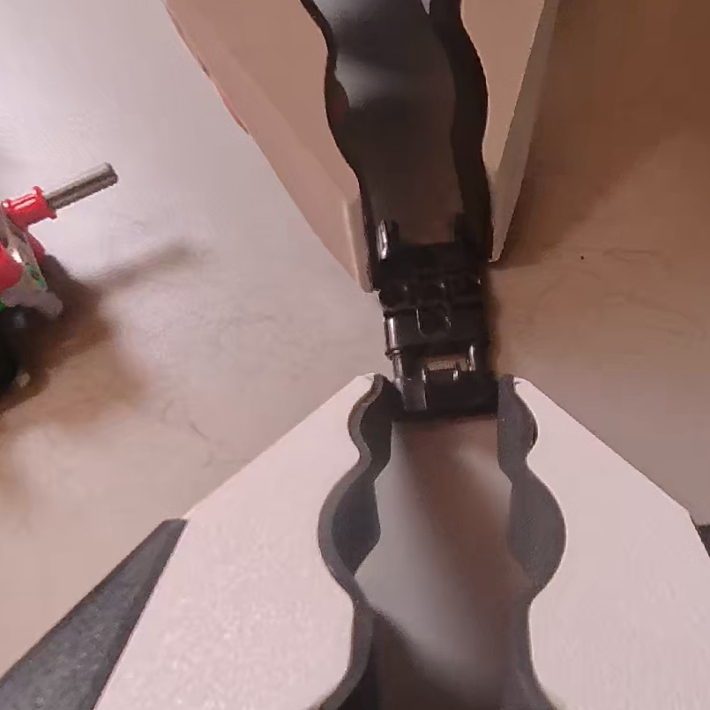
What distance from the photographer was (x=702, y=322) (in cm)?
15.4

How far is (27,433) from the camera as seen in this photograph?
166 millimetres

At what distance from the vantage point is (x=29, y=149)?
0.196 metres

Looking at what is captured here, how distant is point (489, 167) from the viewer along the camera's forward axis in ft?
0.476

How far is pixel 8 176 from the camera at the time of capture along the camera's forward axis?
0.194 m

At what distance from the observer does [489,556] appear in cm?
14.0

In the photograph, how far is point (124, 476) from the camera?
0.159 metres

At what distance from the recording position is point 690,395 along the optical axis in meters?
0.148

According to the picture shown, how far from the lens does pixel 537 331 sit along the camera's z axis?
15.9cm
